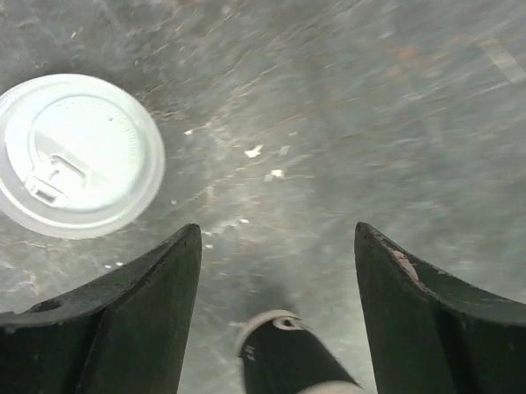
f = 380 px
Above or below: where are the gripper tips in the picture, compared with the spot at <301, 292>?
In the picture, the gripper tips are above the spot at <301, 292>.
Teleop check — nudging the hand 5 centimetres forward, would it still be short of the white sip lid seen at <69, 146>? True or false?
true
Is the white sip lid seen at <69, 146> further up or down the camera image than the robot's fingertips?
The white sip lid seen at <69, 146> is further up in the camera image.
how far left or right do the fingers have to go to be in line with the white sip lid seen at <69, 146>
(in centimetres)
For the white sip lid seen at <69, 146>: 12 centimetres to the left.
